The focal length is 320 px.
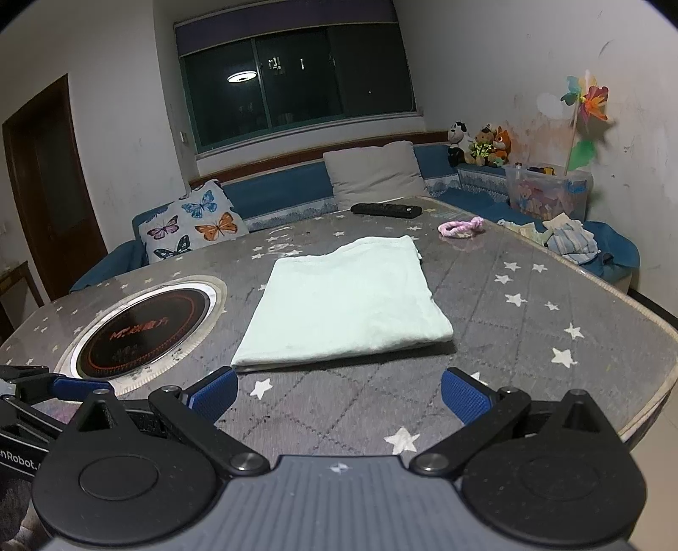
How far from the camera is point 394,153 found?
6.196ft

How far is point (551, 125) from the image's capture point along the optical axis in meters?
1.226

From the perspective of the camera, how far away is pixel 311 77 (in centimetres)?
239.5

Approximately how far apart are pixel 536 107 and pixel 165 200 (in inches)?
98.13

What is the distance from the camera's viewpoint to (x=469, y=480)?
1.85 inches

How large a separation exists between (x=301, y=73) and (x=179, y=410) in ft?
10.108

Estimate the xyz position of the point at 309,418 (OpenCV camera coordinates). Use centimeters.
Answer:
(-2.2, 9.1, 21.5)

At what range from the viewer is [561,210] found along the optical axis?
1163mm

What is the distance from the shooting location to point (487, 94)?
5.357ft

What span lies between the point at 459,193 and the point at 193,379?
205.3cm

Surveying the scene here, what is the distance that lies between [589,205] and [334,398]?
1670mm

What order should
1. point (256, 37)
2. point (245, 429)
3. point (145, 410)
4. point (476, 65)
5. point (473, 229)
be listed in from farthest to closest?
point (256, 37) > point (476, 65) > point (473, 229) > point (245, 429) > point (145, 410)

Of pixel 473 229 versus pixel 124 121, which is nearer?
pixel 473 229

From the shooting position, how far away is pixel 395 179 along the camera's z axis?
6.214 ft

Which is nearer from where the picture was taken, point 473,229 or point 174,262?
point 473,229

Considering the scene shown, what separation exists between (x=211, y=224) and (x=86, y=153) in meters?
1.323

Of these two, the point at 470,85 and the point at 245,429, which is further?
the point at 470,85

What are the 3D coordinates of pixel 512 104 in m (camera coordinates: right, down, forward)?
(1.061, -1.155, 1.454)

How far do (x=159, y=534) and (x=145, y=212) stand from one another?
7.649 feet

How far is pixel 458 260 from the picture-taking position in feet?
1.305

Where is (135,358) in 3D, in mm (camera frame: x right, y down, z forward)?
(-259, 83, 332)

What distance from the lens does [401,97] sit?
2.608 metres

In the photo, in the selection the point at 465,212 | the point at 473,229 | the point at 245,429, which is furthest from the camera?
the point at 465,212
